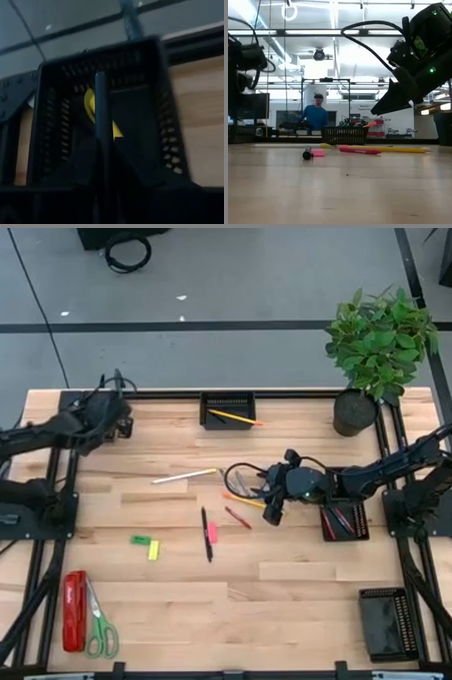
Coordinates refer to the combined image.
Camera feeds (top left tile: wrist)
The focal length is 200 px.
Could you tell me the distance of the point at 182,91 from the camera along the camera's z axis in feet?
0.647

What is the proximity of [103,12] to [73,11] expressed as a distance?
0.265m

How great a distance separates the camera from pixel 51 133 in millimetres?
177

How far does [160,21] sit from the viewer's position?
48.52 inches

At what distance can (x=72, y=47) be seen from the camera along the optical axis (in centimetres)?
141.3

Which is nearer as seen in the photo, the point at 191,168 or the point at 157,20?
the point at 191,168

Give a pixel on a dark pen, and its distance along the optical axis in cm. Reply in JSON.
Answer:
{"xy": [100, 112], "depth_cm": 10.5}

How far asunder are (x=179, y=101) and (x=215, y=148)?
0.164ft

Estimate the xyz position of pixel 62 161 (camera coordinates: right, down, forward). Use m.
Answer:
(-0.047, 0.046, 0.182)

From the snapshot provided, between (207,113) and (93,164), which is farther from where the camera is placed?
(207,113)

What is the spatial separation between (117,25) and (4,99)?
1.300 m

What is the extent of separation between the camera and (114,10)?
1.434m

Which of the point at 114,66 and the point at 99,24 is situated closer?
the point at 114,66

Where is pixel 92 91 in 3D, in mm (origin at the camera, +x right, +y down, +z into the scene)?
(-21, -21, 209)

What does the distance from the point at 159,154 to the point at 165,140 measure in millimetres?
17

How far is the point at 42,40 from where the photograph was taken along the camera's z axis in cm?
152.6

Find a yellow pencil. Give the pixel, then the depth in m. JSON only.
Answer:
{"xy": [90, 103], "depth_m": 0.202}

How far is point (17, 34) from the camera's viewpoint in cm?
165.6

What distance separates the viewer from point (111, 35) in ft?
4.457
